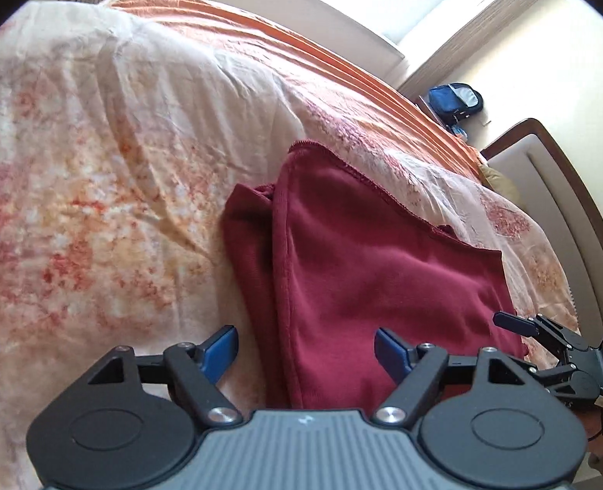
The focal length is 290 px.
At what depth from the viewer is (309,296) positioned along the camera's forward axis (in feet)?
0.556

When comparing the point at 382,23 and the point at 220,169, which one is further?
the point at 382,23

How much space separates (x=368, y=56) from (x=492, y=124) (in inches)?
45.60

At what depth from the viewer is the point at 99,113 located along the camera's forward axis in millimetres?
135

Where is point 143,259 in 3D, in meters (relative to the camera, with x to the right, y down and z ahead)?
(-0.077, 0.006, 0.127)

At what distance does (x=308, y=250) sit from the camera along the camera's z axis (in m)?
0.185

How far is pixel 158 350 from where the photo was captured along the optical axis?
116 millimetres

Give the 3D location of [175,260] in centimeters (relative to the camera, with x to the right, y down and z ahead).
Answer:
(-6.5, 0.7, 14.0)

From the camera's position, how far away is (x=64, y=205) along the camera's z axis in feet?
0.355

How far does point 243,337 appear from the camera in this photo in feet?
0.489

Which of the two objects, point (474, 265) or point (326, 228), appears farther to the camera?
point (474, 265)

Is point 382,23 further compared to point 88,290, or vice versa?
point 382,23

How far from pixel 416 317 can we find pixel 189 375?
0.621ft

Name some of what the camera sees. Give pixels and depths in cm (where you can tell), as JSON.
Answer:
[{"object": "floral bedspread", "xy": [91, 195], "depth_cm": 12.0}, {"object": "headboard", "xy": [555, 180]}, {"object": "blue bag", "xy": [454, 101], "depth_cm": 179.1}, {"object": "dark red garment", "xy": [366, 273]}]

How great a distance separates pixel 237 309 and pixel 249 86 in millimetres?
189

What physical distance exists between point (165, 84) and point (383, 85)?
1169mm

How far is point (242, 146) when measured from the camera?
8.07 inches

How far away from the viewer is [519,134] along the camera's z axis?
4.686 feet
